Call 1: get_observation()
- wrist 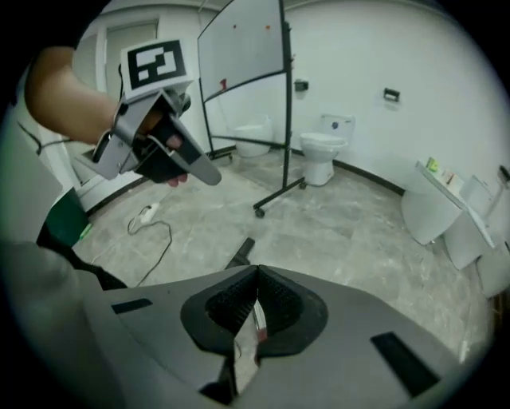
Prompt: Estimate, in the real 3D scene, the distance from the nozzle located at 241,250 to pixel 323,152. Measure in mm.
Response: 921 millimetres.

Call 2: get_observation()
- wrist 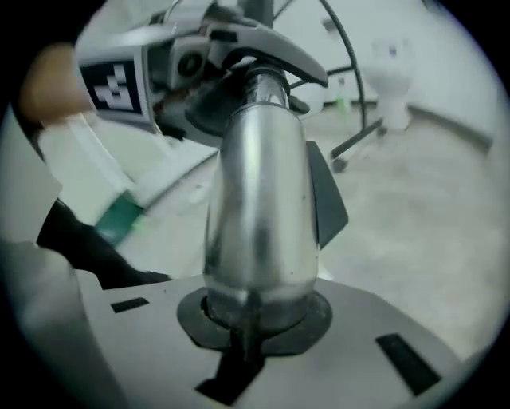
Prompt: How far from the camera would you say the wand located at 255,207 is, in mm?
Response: 61 millimetres.

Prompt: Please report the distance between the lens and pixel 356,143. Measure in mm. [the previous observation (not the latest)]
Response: 1176 millimetres.

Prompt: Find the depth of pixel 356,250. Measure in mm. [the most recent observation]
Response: 261 millimetres.

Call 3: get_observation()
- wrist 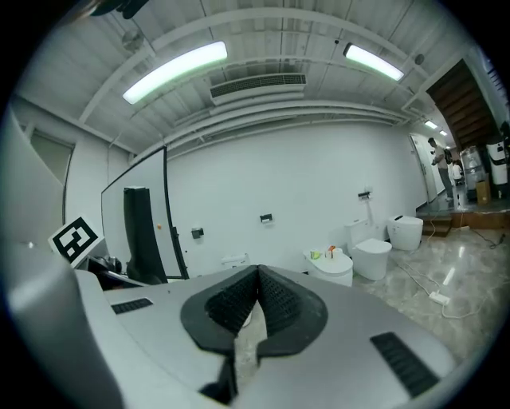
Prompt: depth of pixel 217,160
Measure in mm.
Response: 1948 millimetres.

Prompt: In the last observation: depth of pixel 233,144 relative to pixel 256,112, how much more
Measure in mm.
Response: 398 millimetres.

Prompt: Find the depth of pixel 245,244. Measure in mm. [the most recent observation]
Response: 1833 millimetres.

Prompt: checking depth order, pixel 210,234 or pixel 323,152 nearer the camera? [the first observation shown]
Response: Pixel 210,234.

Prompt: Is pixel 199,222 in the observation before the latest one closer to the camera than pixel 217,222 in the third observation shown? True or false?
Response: True.

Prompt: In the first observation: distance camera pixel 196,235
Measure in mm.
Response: 696 millimetres.

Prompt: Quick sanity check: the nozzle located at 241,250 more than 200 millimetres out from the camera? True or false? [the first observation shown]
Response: True.

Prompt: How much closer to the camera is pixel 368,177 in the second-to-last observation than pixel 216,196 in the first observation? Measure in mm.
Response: 643 millimetres.

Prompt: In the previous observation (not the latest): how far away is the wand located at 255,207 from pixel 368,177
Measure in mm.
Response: 567 millimetres.

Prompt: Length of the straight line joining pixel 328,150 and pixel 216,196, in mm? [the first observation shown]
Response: 1003 millimetres.

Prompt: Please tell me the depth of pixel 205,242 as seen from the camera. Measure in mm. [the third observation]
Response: 1869 millimetres.

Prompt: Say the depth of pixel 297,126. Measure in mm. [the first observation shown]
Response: 1611 millimetres.

